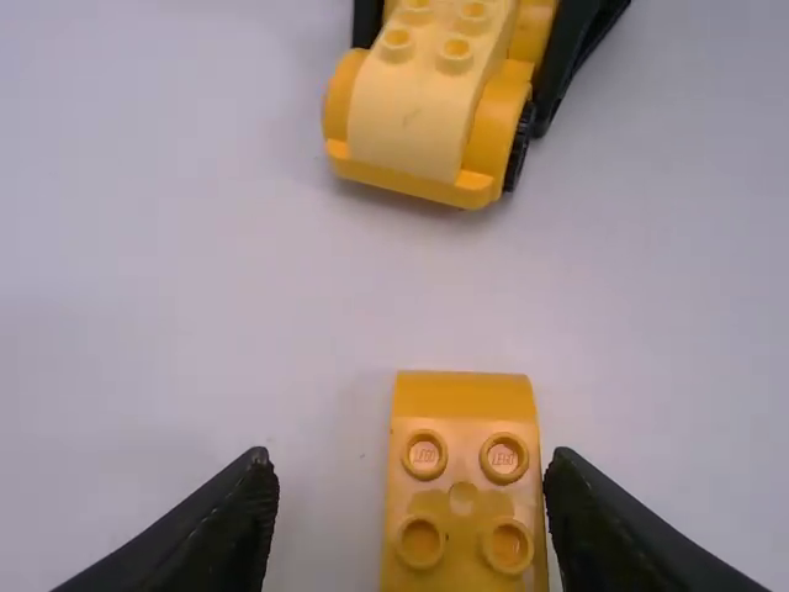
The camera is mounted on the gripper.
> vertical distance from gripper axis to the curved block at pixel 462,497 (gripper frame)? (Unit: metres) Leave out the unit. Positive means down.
+0.003
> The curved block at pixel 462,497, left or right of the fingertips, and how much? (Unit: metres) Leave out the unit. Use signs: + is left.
-0.011
